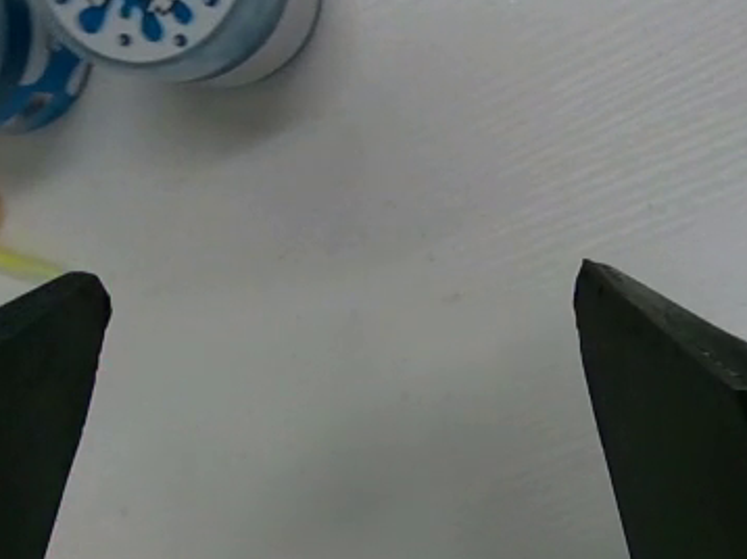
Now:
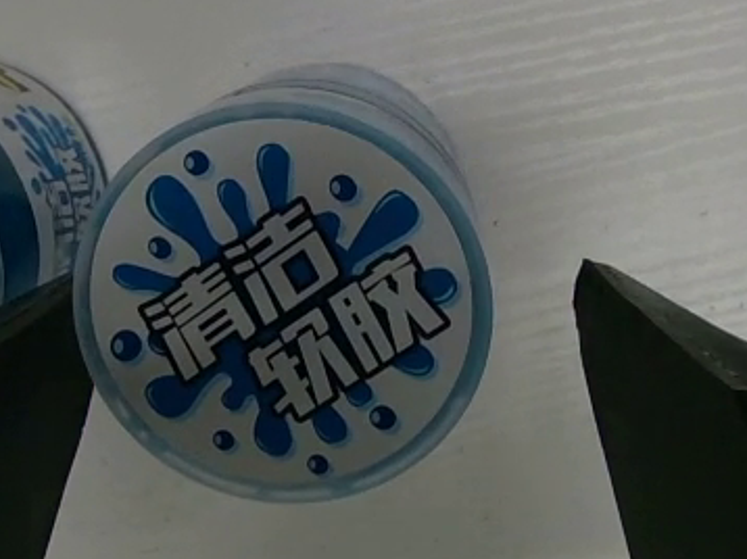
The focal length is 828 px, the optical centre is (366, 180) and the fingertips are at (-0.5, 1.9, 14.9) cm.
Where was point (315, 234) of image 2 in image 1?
out of view
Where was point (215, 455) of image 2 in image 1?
[121, 51]
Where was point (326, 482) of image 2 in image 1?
[187, 53]
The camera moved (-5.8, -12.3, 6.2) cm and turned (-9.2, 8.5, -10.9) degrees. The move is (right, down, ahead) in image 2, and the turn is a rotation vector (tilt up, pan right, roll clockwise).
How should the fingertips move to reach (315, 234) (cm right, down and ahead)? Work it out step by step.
Match in image 1: out of view, so can't triangulate
Depth: about 12.1 cm
Right of the camera = (x - centre x) * depth / focal length = (315 - 366) * 12.1 / 828 = -0.7 cm
Down from the camera = (y - centre y) * depth / focal length = (234 - 180) * 12.1 / 828 = 0.8 cm
From the fingertips = (right, down, depth) - fingertips = (-0.7, 0.8, 12.1) - (-0.5, 1.9, 14.9) = (-0.2, -1.1, -2.8) cm
Between the fingers? no
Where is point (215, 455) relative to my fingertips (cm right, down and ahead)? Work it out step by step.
Match in image 1: (121, 51)
Lens distortion: small
Corrected for the turn = (121, 51) rotated by (9.2, -8.5, 10.9) degrees = (12, -163)
Parallax in y = -163 - 455 = -618 px
Pixels from centre = -163 - 180 = -343 px
Depth = (focal length * move down - pixels from centre * move ahead) / parallax = (828 * (-12.3) - (-343) * 6.2) / (-618) = (-10184.4 - (-2126.6)) / (-618) = -8057.8 / (-618) = 13.0 cm
Right of the camera = (x - centre x) * depth / focal length = (215 - 366) * 13.0 / 828 = -2.4 cm
Down from the camera = (y - centre y) * depth / focal length = (455 - 180) * 13.0 / 828 = 4.3 cm
From the fingertips = (right, down, depth) - fingertips = (-2.4, 4.3, 13.0) - (-0.5, 1.9, 14.9) = (-1.9, 2.4, -1.9) cm
Between the fingers? maybe
